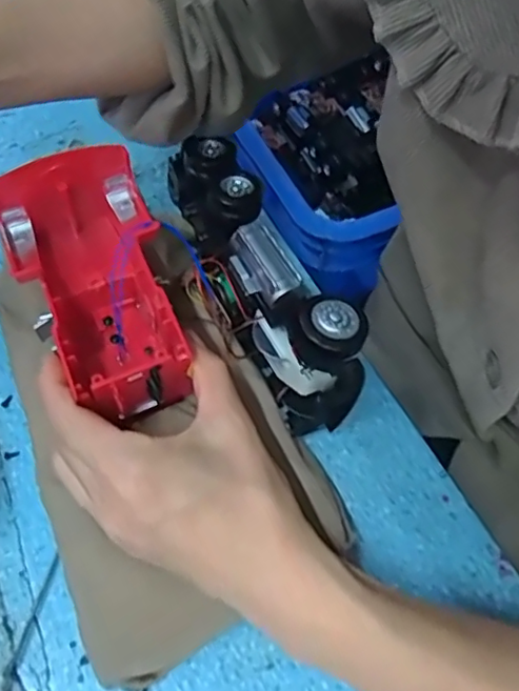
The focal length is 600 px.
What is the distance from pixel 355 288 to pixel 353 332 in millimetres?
227

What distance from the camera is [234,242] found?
0.334 m

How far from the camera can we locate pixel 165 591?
28.0 centimetres

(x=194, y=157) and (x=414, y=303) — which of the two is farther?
(x=414, y=303)

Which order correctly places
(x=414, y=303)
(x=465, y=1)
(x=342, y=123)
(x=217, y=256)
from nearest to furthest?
(x=465, y=1)
(x=217, y=256)
(x=414, y=303)
(x=342, y=123)

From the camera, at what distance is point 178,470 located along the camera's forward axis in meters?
0.253

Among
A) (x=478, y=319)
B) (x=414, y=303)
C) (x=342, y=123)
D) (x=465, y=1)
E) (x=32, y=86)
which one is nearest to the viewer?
(x=465, y=1)

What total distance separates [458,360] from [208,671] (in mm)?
188

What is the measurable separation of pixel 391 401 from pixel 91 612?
0.191 meters

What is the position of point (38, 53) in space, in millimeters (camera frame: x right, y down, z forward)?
(-99, -131, 245)

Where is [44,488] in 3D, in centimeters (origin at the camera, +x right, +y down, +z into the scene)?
(-10.8, 6.8, 30.8)

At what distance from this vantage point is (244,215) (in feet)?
1.160

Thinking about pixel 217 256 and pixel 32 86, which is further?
pixel 217 256

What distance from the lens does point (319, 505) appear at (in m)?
0.312

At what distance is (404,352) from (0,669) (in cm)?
29.5

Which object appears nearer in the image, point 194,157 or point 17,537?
point 17,537

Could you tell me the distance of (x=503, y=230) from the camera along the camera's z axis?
0.258m

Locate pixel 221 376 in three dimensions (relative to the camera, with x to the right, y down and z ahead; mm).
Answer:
(-19, 12, 283)

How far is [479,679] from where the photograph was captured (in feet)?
0.796

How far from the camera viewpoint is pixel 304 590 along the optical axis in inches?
9.90

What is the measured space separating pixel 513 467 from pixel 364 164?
52.2 cm

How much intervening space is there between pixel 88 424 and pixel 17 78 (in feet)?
0.502

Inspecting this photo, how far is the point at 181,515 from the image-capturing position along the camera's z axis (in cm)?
24.9
